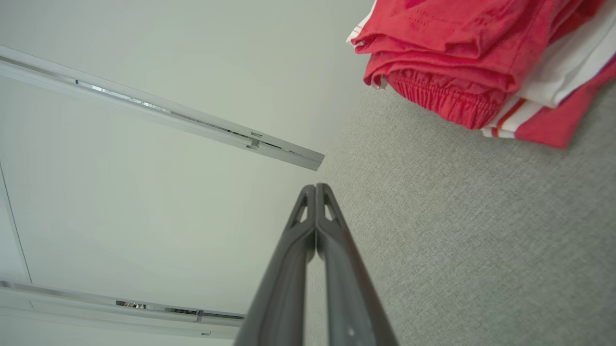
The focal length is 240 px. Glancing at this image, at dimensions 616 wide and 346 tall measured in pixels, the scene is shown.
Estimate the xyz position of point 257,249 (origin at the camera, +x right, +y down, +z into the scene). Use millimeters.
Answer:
(-222, 351, 1057)

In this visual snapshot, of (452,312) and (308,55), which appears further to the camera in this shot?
(308,55)

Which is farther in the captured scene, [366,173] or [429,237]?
[366,173]

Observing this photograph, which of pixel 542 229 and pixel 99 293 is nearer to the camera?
pixel 542 229

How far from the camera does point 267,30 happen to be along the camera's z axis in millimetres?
620

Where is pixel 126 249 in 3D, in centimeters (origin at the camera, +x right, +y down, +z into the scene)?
(-78.7, 33.9, 100.5)

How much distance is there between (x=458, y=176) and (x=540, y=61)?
0.08 meters

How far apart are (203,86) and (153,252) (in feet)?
2.58

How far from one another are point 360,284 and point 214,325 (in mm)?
1543

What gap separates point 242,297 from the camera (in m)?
1.24

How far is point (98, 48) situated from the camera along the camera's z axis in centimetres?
60.7

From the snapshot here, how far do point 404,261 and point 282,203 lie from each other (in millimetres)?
762

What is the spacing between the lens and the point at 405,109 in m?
0.25

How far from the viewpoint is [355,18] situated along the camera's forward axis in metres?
0.62

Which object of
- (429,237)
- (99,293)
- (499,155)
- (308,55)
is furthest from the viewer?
(99,293)

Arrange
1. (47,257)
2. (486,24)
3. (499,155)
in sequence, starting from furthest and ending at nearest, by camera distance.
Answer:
(47,257) → (499,155) → (486,24)

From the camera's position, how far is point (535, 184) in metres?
0.13

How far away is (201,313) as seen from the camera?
50.15 inches

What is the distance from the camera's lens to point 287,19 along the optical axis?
611 millimetres

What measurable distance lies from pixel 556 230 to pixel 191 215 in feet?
3.33

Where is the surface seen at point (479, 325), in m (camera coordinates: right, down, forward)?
(0.101, 0.091, 0.134)

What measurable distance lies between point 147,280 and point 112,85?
3.062ft

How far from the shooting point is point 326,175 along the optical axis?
1.349ft
